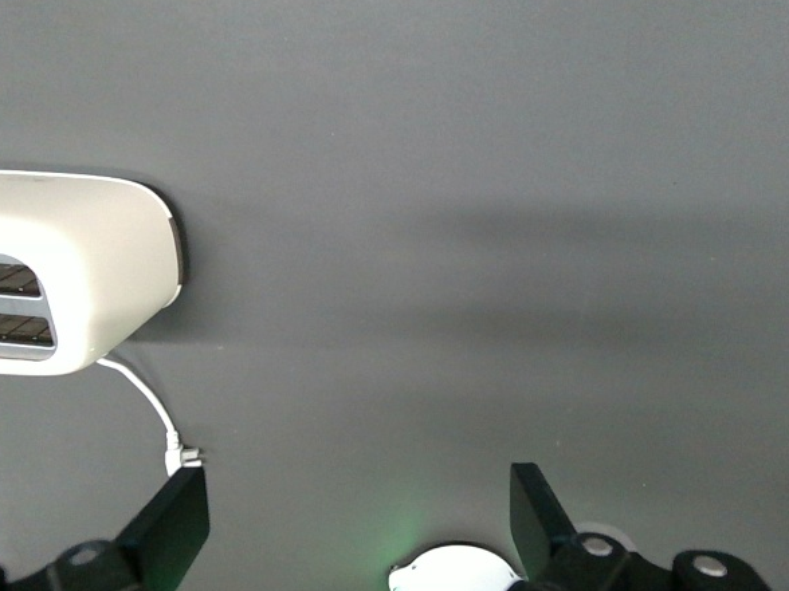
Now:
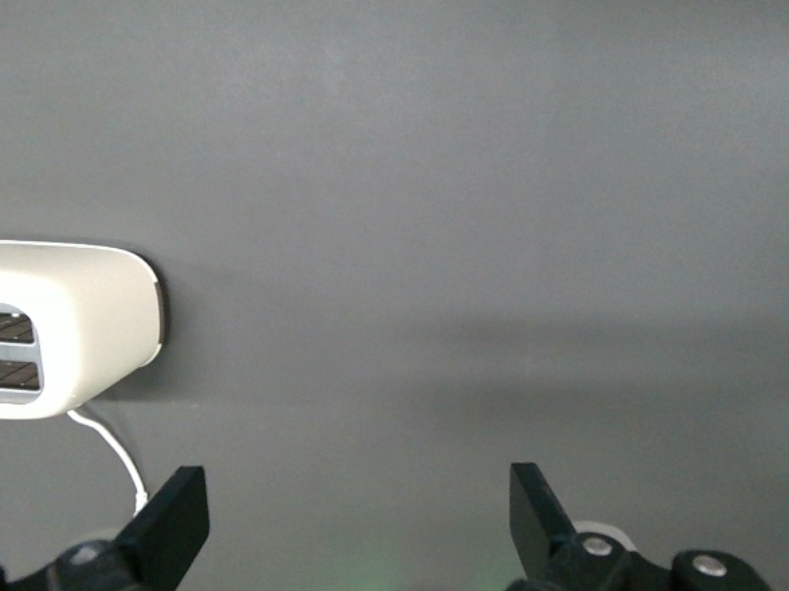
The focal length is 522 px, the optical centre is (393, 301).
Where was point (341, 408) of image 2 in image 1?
[377, 352]
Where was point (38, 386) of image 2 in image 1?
[52, 341]
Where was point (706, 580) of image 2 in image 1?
on the gripper
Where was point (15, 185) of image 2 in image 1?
[2, 105]
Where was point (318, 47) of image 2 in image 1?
out of view
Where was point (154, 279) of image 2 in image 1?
[168, 214]
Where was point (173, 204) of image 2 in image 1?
[184, 127]
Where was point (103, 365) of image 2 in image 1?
[120, 316]
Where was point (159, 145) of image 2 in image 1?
[162, 55]
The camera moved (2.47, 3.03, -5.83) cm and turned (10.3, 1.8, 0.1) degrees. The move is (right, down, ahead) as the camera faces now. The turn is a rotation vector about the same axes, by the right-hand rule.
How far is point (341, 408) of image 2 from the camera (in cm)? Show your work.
Same point in image 1: (377, 352)
Lens distortion: small
With the camera's turn undone = (377, 352) rotated by (-10.3, -1.8, -0.1) degrees = (360, 450)
Parallax in y = 450 - 408 = 42 px
Pixels from centre = 450 - 301 = 149 px
Depth = (focal length * move down - pixels from centre * move ahead) / parallax = (522 * 3.03 - 149 * (-5.83)) / 42 = (1581.66 - (-868.67)) / 42 = 2450.33 / 42 = 58.3 cm
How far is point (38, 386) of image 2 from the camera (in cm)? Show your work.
Same point in image 1: (52, 341)
Lens distortion: small
With the camera's turn undone = (52, 341) rotated by (-10.3, -1.8, -0.1) degrees = (17, 440)
Parallax in y = 440 - 386 = 54 px
Pixels from centre = 440 - 301 = 139 px
Depth = (focal length * move down - pixels from centre * move ahead) / parallax = (522 * 3.03 - 139 * (-5.83)) / 54 = (1581.66 - (-810.37)) / 54 = 2392.03 / 54 = 44.3 cm
